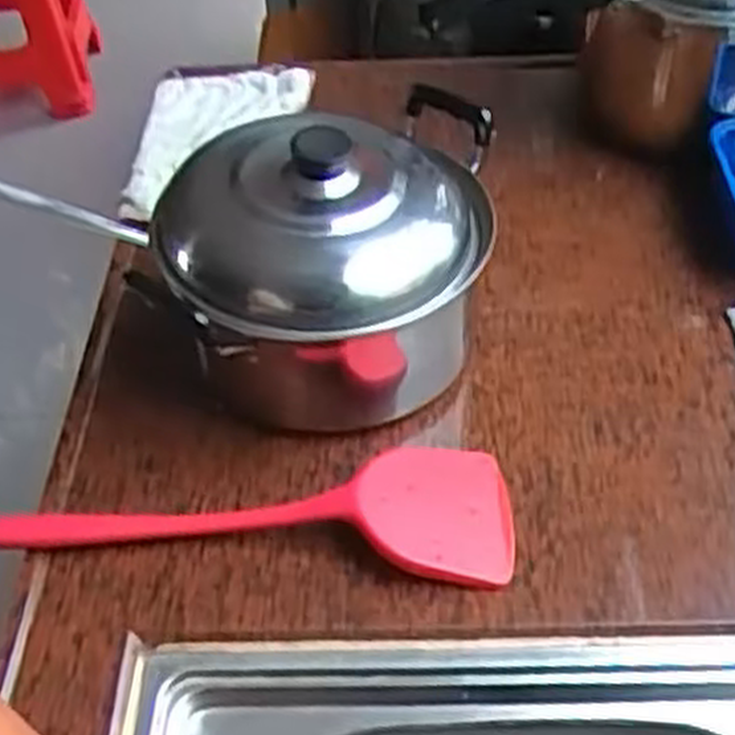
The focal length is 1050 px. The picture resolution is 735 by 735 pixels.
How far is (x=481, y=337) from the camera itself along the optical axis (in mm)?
742

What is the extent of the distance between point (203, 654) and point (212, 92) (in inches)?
23.19

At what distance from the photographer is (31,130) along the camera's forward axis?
8.294ft

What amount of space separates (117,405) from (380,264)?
0.23 metres

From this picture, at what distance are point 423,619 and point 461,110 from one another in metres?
0.34

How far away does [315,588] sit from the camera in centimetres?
60.8

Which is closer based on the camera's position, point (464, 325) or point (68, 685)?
point (68, 685)

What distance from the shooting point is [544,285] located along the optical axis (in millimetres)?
793

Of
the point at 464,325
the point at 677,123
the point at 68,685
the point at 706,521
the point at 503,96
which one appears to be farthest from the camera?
the point at 503,96

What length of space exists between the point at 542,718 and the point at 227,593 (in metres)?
0.19

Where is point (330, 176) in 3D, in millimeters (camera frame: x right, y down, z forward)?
(-23, -116, 642)

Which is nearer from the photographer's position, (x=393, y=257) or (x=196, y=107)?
(x=393, y=257)

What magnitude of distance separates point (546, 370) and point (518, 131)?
1.138 ft

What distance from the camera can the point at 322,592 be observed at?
1.990 ft

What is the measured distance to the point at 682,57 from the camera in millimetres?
918

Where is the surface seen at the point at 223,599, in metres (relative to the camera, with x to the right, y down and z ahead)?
(-0.084, 0.134, 0.606)

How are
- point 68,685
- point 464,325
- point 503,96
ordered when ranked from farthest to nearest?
point 503,96
point 464,325
point 68,685

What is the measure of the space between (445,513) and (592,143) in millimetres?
464

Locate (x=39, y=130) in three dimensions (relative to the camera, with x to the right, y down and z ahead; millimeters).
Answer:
(-789, -569, 2538)

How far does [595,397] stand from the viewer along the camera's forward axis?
70.2cm

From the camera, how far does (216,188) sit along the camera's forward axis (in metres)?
0.66

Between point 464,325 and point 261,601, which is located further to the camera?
point 464,325

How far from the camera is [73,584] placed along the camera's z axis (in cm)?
62.0
